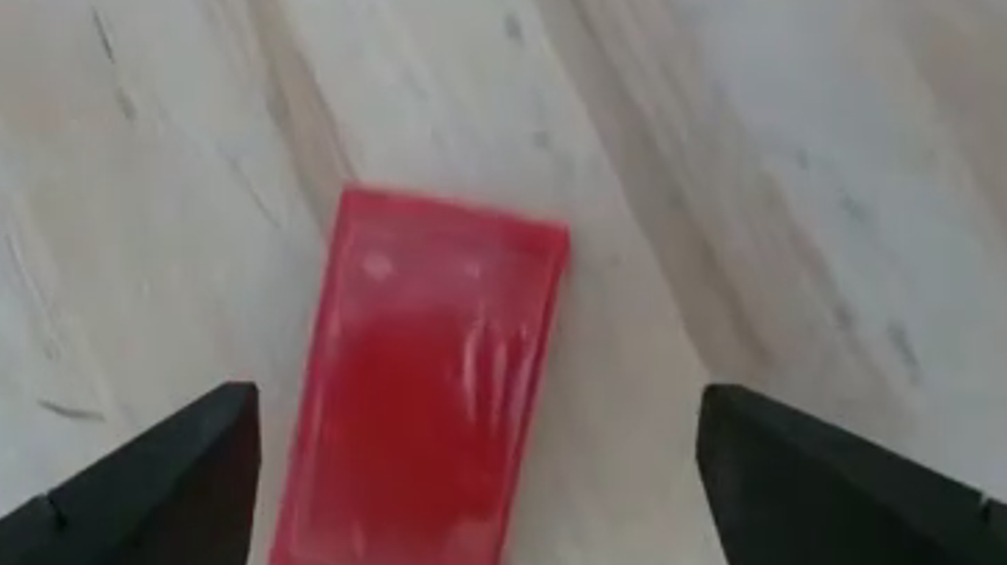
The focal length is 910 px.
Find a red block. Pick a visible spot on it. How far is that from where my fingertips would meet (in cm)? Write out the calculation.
Where the fingertips would meet: pixel (477, 416), depth ≈ 11.0 cm
Red block: pixel (438, 265), depth ≈ 13.0 cm
Forward = object depth − fingertip depth = 13.0 − 11.0 = 2.0 cm
Right of the fingertips ≈ -0.4 cm
Down from the fingertips ≈ -1.8 cm
Straight-line distance = √(forward² + right² + down²) = √(2.0² + (-0.4)² + (-1.8)²) = 2.7 cm
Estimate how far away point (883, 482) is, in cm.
7.8
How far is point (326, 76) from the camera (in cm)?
15.2
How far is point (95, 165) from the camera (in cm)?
16.1
